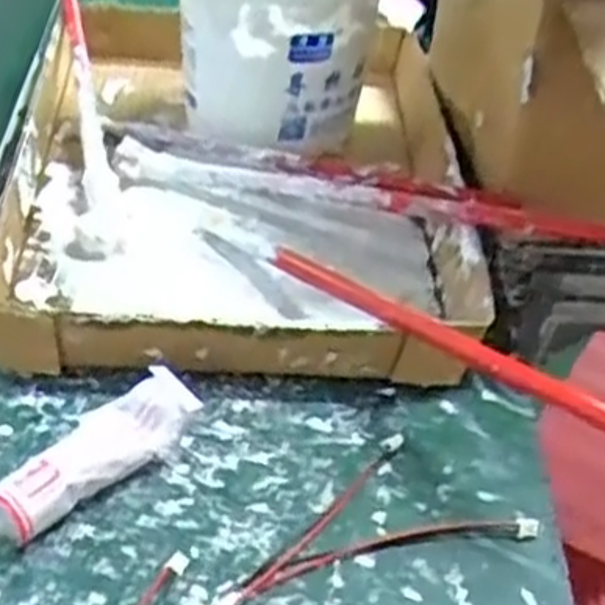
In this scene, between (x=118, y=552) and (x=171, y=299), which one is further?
(x=171, y=299)

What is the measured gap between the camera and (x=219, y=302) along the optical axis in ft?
1.873

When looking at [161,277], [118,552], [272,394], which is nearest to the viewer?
[118,552]

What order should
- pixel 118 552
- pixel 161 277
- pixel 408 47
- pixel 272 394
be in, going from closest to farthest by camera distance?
pixel 118 552
pixel 272 394
pixel 161 277
pixel 408 47

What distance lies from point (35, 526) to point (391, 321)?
0.179 m

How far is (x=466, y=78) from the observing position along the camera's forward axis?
26.65 inches

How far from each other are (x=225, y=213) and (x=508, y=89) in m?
0.162

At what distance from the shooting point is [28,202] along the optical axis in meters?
0.578

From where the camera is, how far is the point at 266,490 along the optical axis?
43.4cm

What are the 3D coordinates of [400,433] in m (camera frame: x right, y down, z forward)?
(0.044, 0.058, 0.460)

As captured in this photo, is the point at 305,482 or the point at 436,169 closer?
the point at 305,482

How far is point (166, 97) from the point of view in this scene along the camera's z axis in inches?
27.24

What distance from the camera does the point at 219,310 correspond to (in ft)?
1.879

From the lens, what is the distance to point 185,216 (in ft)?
1.899

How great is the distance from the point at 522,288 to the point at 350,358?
6.46 inches

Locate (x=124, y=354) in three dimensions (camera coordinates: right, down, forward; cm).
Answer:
(-8.3, 2.4, 48.0)

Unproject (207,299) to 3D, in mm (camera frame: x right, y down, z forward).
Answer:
(-53, -2, 576)

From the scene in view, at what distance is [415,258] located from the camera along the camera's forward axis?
0.564 m

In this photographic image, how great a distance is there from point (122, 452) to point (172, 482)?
0.025 m

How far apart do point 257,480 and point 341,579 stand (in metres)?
0.061

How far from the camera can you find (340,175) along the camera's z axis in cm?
58.1

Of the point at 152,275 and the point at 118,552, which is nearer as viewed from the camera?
the point at 118,552

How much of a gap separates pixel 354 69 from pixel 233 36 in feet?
0.258
